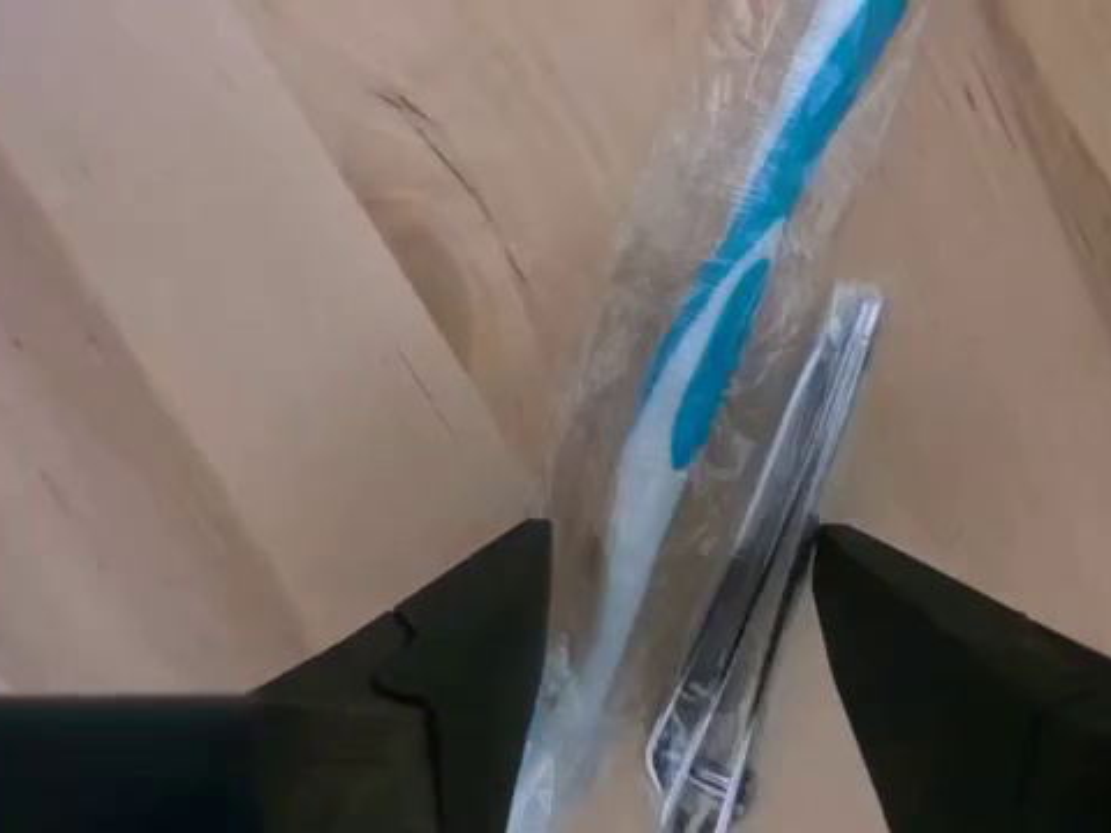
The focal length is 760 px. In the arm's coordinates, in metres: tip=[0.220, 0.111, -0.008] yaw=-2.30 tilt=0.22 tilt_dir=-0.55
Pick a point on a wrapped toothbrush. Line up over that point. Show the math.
Wrapped toothbrush: at (702, 392)
Spot straight below the gripper: (698, 539)
Gap right in the picture ≈ 0.001 m
Gap up in the picture ≈ 0.022 m
Picture right, in the arm's axes = (cos(yaw), sin(yaw)) = (cos(-2.30), sin(-2.30)) = (-0.666, -0.746)
Picture up, in the arm's axes = (-sin(yaw), cos(yaw)) = (0.746, -0.666)
Move = gap right · picture right + gap up · picture up = 0.001 · (-0.666, -0.746) + 0.022 · (0.746, -0.666) = (0.016, -0.015) m
Target = tip + move = (0.220, 0.111) + (0.016, -0.015) = (0.236, 0.096) m
Distance to move = √(0.016² + (-0.015)²) = 0.022 m
Lined up before moving (within 0.02 m)? 0.022 ≥ 0.02, so no
